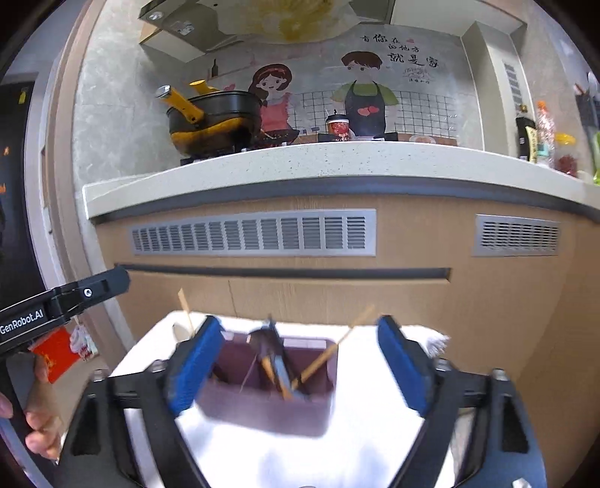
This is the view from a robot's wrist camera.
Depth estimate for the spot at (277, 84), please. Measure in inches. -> 31.0 in
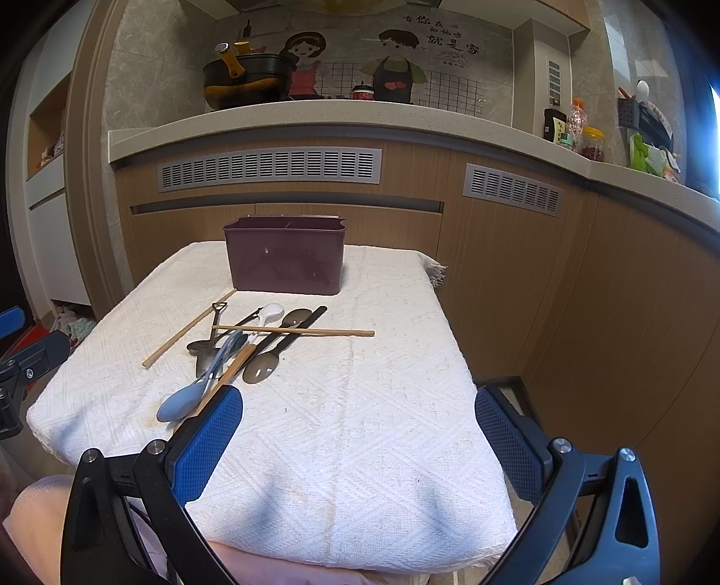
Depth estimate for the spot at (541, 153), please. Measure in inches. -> 18.6 in
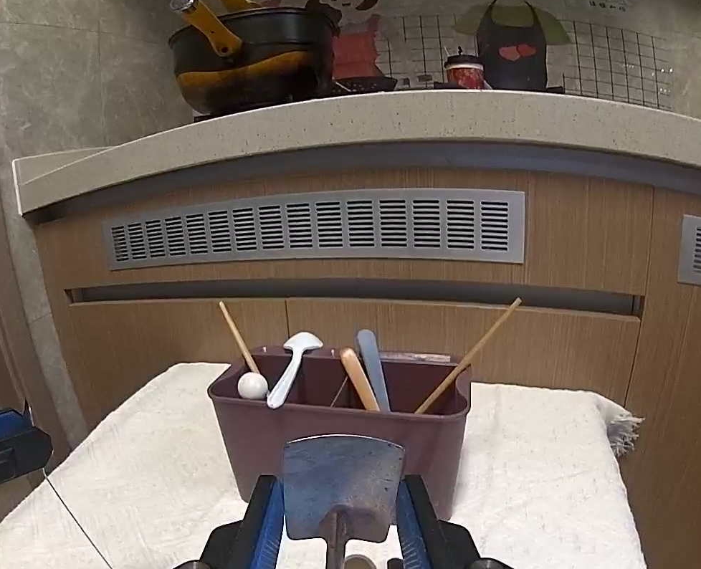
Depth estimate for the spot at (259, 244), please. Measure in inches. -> 21.7 in
